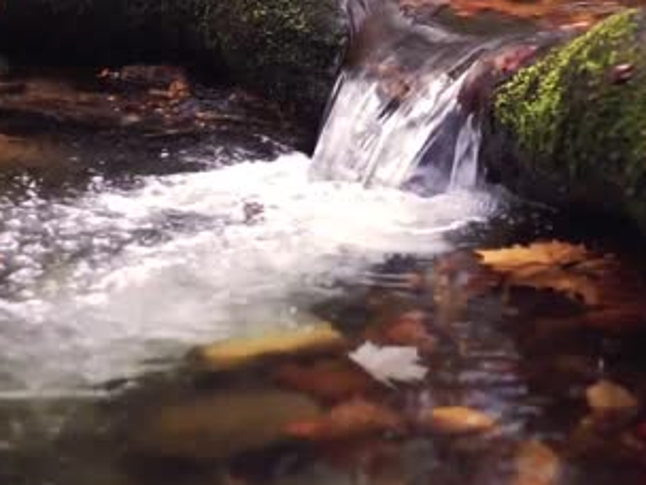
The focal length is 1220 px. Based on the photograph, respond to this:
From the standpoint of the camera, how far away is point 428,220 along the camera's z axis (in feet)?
14.9

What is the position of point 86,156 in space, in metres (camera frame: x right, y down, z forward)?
(-0.97, -0.35, 5.02)

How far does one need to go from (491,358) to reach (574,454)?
1.70 feet

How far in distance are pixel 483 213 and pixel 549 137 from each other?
44cm

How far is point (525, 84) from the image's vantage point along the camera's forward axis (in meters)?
4.52

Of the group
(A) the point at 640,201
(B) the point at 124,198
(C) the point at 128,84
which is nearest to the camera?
(A) the point at 640,201

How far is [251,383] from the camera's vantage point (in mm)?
3312

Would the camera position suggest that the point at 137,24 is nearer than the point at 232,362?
No

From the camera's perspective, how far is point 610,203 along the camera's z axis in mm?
4076

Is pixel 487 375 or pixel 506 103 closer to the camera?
pixel 487 375

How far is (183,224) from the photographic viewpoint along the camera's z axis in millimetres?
4389

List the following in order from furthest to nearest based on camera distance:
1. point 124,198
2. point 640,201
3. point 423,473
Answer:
point 124,198 → point 640,201 → point 423,473

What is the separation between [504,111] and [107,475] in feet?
7.61

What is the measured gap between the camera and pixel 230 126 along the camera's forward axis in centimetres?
550

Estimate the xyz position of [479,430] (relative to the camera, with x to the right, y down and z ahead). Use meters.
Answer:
(0.40, 0.48, 3.14)

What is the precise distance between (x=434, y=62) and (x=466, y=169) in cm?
81

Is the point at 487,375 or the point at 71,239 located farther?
the point at 71,239

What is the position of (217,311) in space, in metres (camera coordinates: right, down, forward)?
(-0.32, 0.21, 3.72)

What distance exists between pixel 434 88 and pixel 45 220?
1.78 metres

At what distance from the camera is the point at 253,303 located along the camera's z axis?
3.79 meters

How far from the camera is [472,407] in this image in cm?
324

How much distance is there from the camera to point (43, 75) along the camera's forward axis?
6091 mm

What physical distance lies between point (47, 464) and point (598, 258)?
205 cm
